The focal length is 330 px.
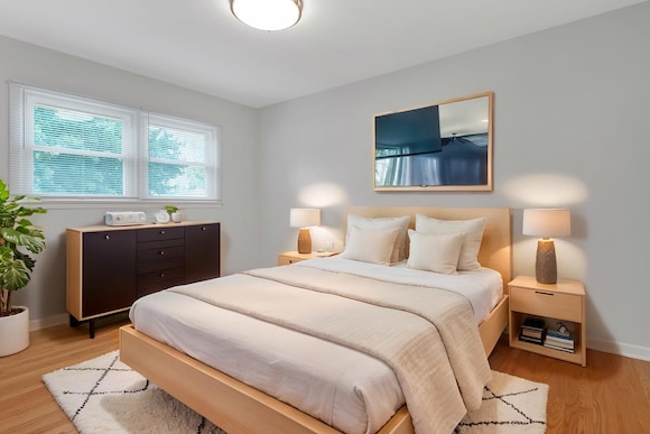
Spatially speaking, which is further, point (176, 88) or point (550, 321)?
point (176, 88)

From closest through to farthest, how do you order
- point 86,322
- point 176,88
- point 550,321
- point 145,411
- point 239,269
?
point 145,411, point 550,321, point 86,322, point 176,88, point 239,269

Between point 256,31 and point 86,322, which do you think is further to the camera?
point 86,322

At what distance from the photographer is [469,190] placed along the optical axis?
119 inches

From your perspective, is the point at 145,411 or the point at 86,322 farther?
the point at 86,322

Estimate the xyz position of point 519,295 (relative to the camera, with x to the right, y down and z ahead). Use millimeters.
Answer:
(1442, 579, 2455)

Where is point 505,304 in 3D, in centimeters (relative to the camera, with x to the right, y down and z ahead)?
(140, 67, 256)

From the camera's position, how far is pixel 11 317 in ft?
8.30

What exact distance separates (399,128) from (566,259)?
6.19 feet

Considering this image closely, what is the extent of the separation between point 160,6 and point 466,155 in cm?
272

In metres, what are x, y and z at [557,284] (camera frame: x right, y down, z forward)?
(1.75, 0.50, 2.49)

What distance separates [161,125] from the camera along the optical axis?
3.87 metres

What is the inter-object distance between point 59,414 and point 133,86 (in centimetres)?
307

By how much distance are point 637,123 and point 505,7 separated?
4.09 ft

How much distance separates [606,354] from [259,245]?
400cm

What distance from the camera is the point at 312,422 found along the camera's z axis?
1.18 m

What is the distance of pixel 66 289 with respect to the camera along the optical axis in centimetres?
313

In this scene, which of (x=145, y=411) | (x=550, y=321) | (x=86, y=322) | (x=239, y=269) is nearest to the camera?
(x=145, y=411)

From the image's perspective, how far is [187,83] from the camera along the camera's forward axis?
3.90 metres

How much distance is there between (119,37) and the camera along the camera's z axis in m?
2.79

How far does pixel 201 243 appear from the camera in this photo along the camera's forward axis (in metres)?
3.79

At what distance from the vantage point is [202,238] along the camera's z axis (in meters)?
3.80

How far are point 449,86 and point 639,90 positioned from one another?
1.36m
